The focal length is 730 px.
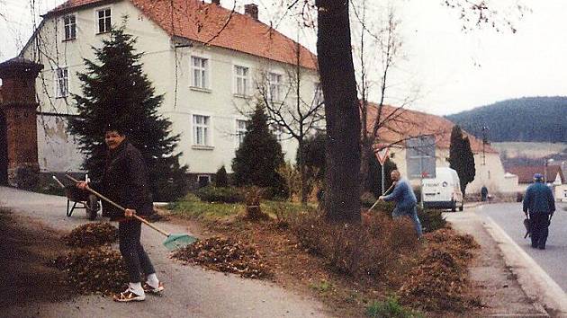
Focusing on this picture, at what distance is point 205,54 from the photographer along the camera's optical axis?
8188 millimetres

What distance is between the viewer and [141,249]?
23.5 feet

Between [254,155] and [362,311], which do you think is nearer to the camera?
[362,311]

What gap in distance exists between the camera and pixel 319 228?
9.87 m

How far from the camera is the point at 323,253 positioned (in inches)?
374

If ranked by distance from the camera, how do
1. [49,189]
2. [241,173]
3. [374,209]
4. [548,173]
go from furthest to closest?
[374,209] > [548,173] > [241,173] > [49,189]

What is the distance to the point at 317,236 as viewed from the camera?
31.8 ft

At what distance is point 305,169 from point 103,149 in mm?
11176

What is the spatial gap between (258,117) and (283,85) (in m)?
3.89

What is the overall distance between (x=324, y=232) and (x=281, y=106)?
9.12 metres

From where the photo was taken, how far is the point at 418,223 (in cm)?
1427

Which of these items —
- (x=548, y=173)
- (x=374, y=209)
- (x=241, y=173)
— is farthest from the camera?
(x=374, y=209)

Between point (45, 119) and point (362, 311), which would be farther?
point (362, 311)

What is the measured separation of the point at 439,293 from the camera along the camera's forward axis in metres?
9.05

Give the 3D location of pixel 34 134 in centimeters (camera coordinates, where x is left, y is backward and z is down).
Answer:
(215, -629, -21)

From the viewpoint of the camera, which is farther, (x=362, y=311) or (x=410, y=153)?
(x=410, y=153)

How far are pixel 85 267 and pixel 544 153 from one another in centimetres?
595

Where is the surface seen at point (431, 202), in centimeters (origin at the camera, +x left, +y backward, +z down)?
(-647, -3178, 191)

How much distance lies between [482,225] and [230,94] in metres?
13.5

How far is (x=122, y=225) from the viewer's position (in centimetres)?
692

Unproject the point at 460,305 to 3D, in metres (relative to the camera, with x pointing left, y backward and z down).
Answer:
(-2.17, -8.91, 1.80)

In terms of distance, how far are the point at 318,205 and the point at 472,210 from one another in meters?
10.1

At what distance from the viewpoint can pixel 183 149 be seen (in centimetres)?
670
